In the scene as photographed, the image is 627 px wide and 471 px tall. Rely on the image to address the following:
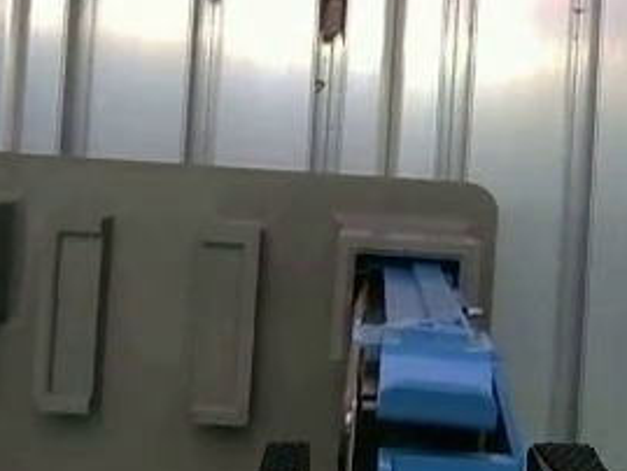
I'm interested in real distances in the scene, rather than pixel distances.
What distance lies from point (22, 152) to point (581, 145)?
175 mm

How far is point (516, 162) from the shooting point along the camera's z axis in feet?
0.942

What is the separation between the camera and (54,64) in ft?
0.964

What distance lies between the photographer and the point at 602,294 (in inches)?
11.40

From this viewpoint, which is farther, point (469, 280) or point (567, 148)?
point (567, 148)

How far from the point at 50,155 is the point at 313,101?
0.085 metres

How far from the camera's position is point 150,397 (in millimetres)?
292

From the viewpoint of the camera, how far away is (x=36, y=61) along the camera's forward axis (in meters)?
0.294

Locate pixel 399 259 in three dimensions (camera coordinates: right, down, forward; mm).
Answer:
(23, 6, 251)

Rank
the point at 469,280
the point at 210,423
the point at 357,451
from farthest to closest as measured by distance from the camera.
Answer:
the point at 210,423 → the point at 469,280 → the point at 357,451

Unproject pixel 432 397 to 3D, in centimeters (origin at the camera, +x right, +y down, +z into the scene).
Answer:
(1.7, 2.2, 13.1)

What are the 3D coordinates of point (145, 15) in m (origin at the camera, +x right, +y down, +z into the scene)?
(-0.053, -0.070, 0.291)

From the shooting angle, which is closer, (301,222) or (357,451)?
(357,451)

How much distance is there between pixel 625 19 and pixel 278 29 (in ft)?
0.361

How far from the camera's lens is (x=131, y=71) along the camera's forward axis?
0.293m

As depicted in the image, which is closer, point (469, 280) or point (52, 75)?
point (469, 280)

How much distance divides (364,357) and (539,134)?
5.99 inches

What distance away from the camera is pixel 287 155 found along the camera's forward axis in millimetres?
291

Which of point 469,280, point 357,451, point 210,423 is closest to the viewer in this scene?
point 357,451

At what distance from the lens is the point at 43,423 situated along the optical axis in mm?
296

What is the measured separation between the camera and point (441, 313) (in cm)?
18.1

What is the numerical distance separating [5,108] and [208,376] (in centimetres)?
10.7

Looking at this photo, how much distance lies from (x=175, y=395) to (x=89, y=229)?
0.187 feet
